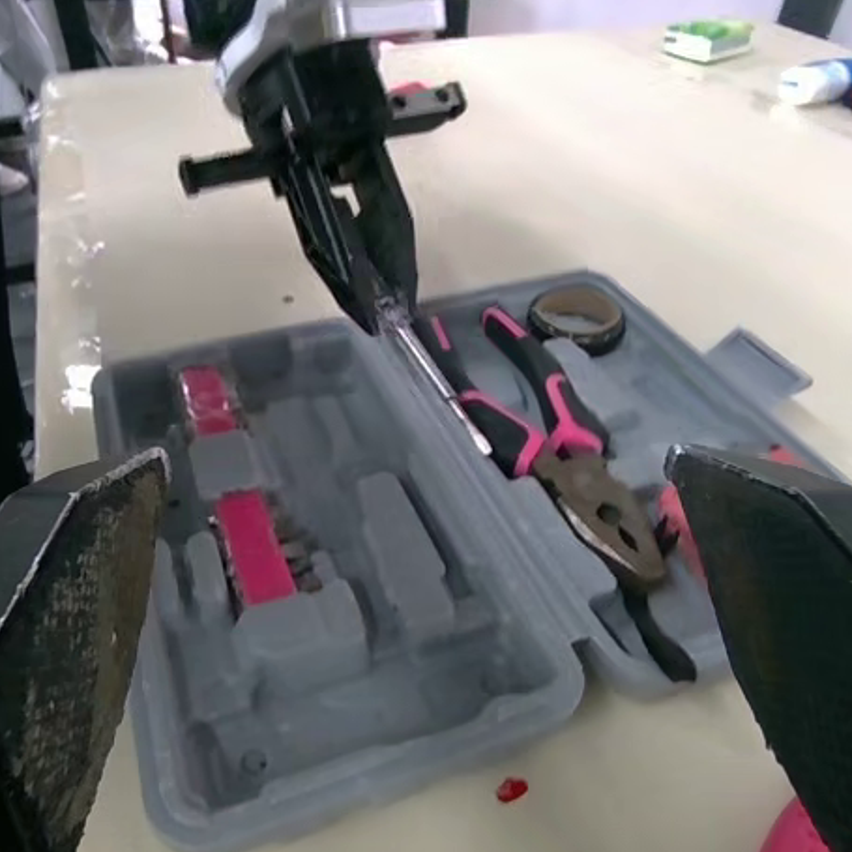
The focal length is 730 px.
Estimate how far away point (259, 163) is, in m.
0.273
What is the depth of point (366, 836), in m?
0.182
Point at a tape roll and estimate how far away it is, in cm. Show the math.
Pixel: (575, 317)
Edge pixels: (535, 299), (622, 330)
Size in the image = sqrt((622 - 535)^2 + (330 - 299)^2) = 92 px
Physical size: about 4.1 cm
Depth = focal length * physical size / size in the image = 730 * 4.1 / 92 = 32.5 cm
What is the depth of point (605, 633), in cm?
20.8
